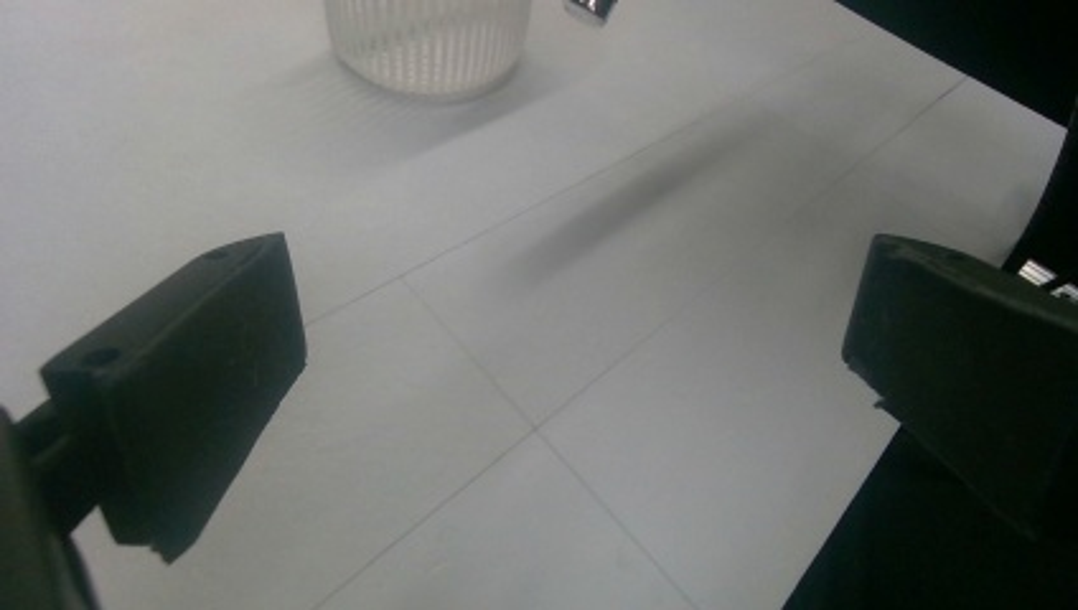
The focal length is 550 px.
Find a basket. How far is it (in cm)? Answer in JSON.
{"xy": [425, 44], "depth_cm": 29.5}
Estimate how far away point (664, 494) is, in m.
0.218
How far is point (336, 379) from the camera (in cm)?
21.7
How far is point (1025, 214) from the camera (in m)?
0.394
